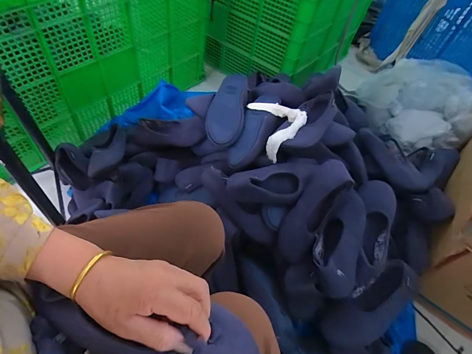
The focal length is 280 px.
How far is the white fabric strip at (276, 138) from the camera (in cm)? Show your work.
Opposite edges: (274, 103), (274, 163)
True size across the view ≈ 15.9 cm
Size in the image = 163 - 103 = 60 px
Depth = focal length · true size / size in the image = 280 · 15.9 / 60 = 74.2 cm
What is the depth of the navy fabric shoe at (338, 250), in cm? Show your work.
Opposite edges: (353, 189), (332, 299)
True size across the view ≈ 25.1 cm
Size in the image = √((353 - 332)² + (299 - 189)²) = 112 px
Depth = focal length · true size / size in the image = 280 · 25.1 / 112 = 62.8 cm
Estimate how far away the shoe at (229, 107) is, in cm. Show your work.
Opposite edges: (233, 74), (220, 148)
True size across the view ≈ 21.0 cm
Size in the image = √((233 - 220)² + (148 - 74)²) = 75 px
Depth = focal length · true size / size in the image = 280 · 21.0 / 75 = 78.4 cm
